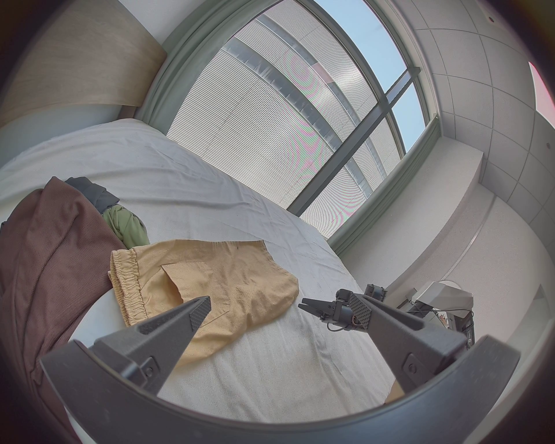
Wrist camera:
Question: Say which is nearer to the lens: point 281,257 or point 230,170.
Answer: point 281,257

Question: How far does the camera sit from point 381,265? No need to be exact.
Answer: 166 centimetres

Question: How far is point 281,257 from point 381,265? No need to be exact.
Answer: 174 centimetres

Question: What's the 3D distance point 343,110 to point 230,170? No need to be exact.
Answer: 122 centimetres

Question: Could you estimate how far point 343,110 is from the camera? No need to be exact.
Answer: 117 centimetres

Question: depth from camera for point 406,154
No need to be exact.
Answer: 152 centimetres

